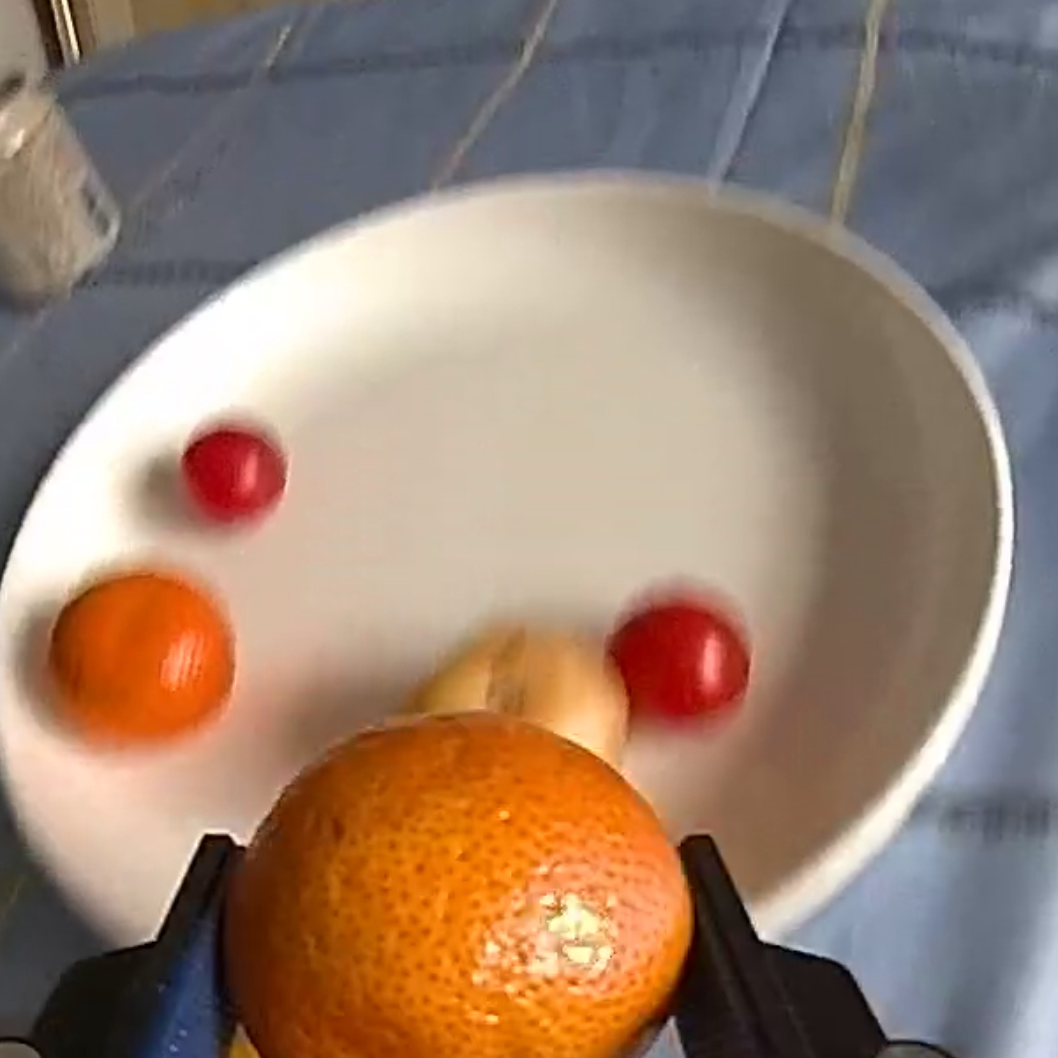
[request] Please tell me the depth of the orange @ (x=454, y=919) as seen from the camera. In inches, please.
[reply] approx. 3.5 inches
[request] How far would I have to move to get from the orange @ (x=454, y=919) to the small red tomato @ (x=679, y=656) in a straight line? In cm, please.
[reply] approx. 13.3 centimetres
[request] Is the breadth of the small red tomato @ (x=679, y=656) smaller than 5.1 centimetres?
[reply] yes
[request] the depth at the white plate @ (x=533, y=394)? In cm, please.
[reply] approx. 30.8 centimetres
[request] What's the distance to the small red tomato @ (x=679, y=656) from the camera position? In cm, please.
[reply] approx. 21.4 centimetres
